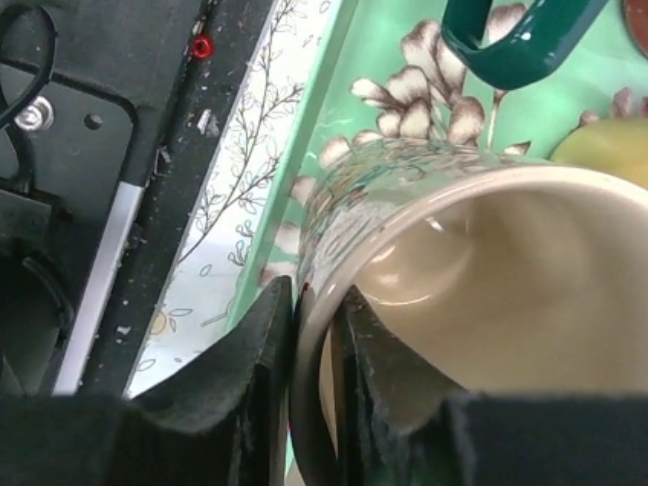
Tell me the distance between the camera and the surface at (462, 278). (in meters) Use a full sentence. From the look of it, the surface at (462, 278) is 0.232 m from the camera.
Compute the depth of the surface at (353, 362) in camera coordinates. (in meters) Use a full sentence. Relative to the camera, the surface at (353, 362) sits at a depth of 0.093 m.
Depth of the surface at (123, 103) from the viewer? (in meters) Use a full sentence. Relative to the camera, the surface at (123, 103) sits at a depth of 0.224 m.
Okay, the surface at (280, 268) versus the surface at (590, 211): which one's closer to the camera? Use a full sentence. Out of the surface at (280, 268) and the surface at (590, 211), closest to the camera is the surface at (590, 211).
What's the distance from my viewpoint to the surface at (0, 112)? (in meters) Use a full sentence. From where the picture was taken, the surface at (0, 112) is about 0.214 m away.
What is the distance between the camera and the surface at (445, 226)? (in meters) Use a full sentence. The surface at (445, 226) has a depth from the camera of 0.241 m.
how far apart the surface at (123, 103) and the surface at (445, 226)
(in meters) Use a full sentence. The surface at (445, 226) lies at a distance from the surface at (123, 103) of about 0.135 m.
